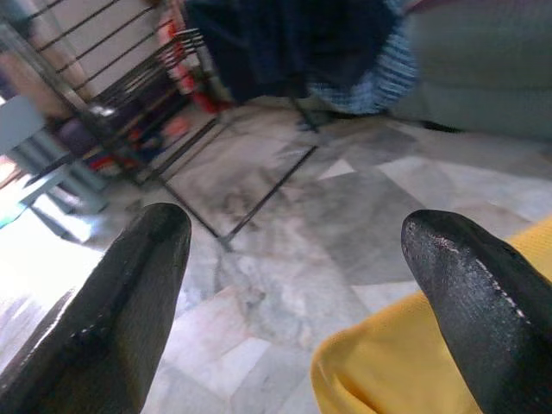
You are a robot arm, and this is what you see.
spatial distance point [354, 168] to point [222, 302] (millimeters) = 621
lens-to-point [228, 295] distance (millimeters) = 1057
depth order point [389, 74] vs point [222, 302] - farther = point [222, 302]
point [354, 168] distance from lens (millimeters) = 1199
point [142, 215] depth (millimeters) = 87
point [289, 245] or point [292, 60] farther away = point [289, 245]
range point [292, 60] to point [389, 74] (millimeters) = 230
